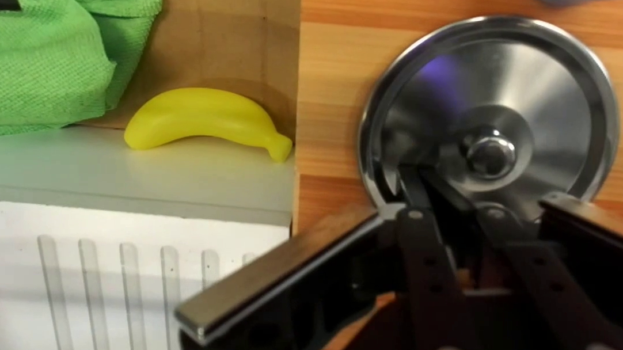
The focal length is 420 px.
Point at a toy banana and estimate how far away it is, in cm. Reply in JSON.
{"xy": [200, 116], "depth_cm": 25.3}
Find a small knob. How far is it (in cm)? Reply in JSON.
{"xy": [492, 156], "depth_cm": 16.5}
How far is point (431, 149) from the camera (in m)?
0.168
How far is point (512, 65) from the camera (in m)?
0.154
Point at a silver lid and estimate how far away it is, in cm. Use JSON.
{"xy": [546, 99], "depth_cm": 15.8}
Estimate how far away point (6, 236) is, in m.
0.191
